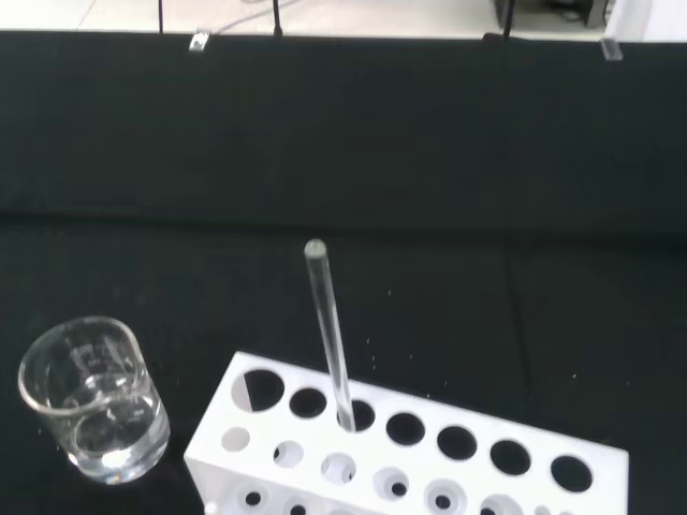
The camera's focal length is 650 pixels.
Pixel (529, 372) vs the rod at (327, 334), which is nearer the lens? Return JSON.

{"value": "rod at (327, 334)"}

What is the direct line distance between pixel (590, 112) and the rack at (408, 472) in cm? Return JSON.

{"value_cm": 50.3}

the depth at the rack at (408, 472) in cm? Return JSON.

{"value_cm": 34.2}

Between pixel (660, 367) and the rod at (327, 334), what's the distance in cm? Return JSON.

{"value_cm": 32.3}

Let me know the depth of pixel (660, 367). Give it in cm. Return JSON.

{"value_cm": 48.7}

